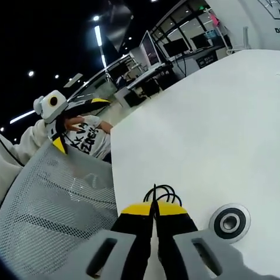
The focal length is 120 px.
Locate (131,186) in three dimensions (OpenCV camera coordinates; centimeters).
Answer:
(-1.8, 8.6, 21.5)

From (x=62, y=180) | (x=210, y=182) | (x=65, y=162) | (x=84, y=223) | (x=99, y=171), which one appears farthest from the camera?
(x=99, y=171)

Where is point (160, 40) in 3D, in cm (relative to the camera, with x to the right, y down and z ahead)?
(72.3, -406.0, 373.2)

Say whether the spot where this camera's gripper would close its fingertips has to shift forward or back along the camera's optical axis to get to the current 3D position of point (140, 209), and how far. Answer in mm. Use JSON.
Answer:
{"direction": "back", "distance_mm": 38}

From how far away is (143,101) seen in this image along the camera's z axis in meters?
3.90

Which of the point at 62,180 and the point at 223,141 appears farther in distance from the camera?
the point at 62,180

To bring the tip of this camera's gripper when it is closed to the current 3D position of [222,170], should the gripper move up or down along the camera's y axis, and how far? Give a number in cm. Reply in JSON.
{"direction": "up", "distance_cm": 2.6}

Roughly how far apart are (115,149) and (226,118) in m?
0.32

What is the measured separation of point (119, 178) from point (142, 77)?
60.2cm

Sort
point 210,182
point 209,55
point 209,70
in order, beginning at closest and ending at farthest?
point 210,182, point 209,70, point 209,55

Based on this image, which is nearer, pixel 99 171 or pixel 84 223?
pixel 84 223

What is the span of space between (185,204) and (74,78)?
5.60m

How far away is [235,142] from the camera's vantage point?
0.14m

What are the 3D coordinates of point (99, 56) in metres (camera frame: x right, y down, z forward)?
(-1.660, -3.229, 3.797)

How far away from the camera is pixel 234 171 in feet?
0.39

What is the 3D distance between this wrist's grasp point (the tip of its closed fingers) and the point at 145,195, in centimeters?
6.2

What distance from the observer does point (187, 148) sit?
0.20 meters

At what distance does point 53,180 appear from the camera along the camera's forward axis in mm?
187

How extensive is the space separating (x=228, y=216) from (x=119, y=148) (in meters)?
0.33

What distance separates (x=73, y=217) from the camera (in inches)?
5.94

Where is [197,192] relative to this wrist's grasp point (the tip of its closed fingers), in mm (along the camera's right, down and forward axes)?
(57, 1, 10)

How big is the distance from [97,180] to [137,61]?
5.70m

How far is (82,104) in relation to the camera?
0.29m

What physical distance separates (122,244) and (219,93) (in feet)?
1.19

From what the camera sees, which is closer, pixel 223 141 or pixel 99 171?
pixel 223 141

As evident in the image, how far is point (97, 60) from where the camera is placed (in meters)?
4.01

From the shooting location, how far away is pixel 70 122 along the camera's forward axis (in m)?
0.32
